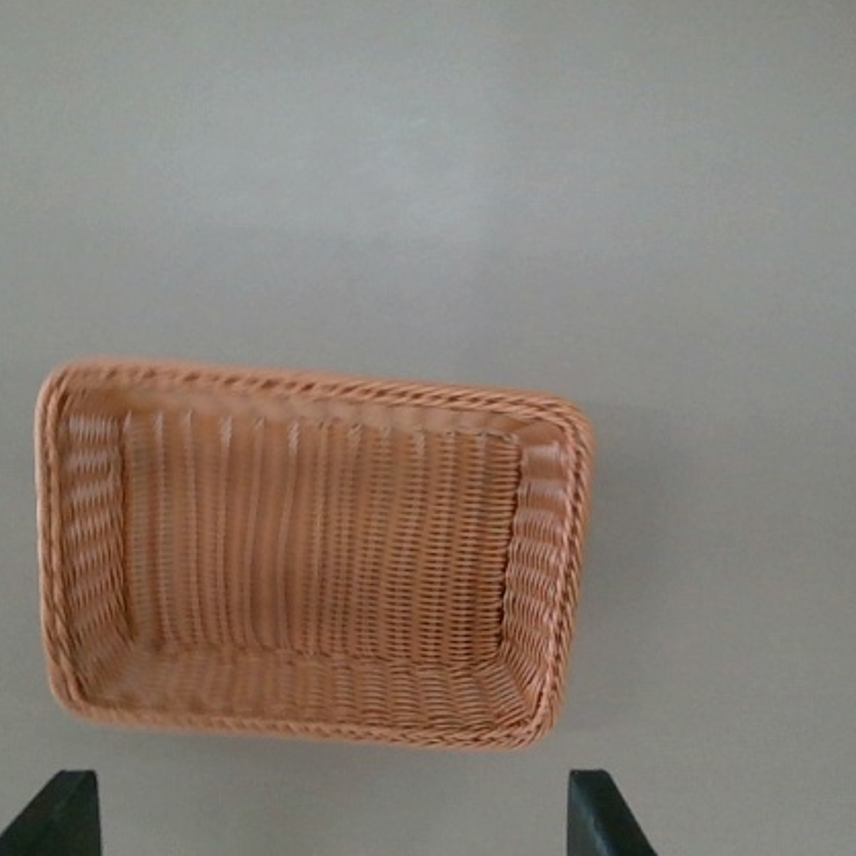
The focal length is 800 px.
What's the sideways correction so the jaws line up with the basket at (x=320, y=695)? left 1.4 in
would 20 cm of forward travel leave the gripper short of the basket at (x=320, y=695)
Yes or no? yes
